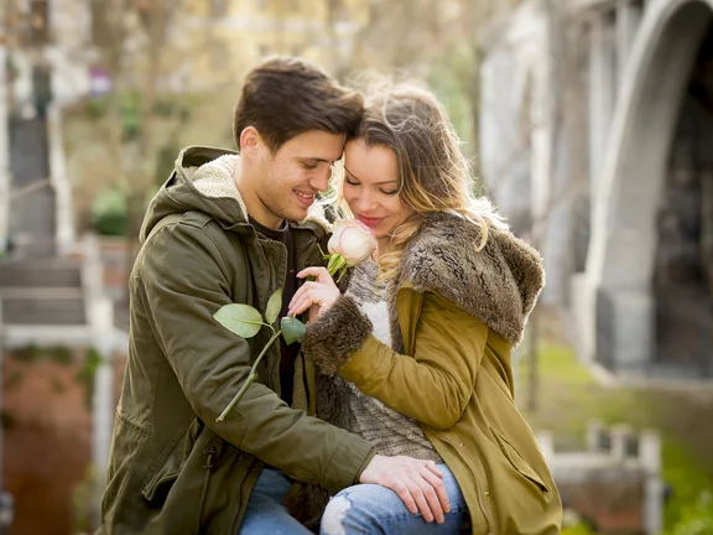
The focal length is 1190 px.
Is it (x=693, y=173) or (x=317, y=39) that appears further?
(x=693, y=173)

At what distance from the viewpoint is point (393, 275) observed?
8.14 feet

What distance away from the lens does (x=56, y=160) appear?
60.0ft

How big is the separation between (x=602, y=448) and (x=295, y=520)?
11.4 meters

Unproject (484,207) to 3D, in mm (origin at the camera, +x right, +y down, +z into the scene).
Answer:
(276, -129, 2566)

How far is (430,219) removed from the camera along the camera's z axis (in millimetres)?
2508

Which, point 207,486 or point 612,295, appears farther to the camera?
point 612,295

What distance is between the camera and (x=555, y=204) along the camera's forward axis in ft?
51.7

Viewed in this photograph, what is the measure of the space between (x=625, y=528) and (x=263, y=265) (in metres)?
11.4

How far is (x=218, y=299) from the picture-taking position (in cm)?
239

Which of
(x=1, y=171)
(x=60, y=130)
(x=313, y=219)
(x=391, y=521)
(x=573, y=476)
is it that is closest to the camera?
(x=391, y=521)

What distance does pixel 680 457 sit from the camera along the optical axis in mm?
14955

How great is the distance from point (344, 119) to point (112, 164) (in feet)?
45.9

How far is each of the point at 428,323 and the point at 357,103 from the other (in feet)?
1.61

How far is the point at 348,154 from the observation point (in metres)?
2.51

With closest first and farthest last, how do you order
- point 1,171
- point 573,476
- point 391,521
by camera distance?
point 391,521
point 573,476
point 1,171

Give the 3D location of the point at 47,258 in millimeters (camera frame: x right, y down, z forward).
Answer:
(-4268, -128, 16420)

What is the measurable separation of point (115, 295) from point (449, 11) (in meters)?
6.13

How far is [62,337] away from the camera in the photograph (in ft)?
47.2

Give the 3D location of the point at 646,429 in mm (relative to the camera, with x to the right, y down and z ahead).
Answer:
(3661, 2037, 15015)

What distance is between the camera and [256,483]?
2.53 m

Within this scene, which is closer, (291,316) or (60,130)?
(291,316)

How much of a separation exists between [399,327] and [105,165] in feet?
51.4
